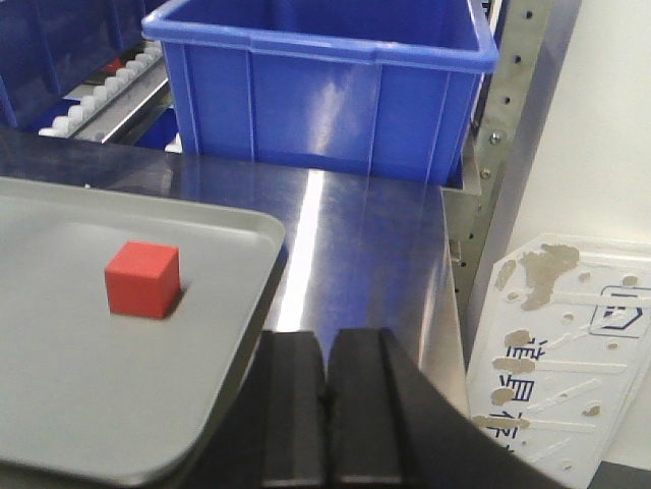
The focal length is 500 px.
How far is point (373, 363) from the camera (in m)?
0.10
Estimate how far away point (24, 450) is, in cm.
25.0
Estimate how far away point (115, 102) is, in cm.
70.3
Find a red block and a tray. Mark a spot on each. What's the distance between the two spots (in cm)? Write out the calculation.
Red block: pixel (143, 284), depth ~ 31.8 cm
Tray: pixel (107, 396), depth ~ 27.8 cm
Difference in the image plane ~ 5.7 cm
Depth difference = 31.8 - 27.8 = 4.0 cm
Distance = sqrt(difference in the image plane**2 + depth difference**2) = sqrt(5.7**2 + 4.0**2) = 7.0 cm
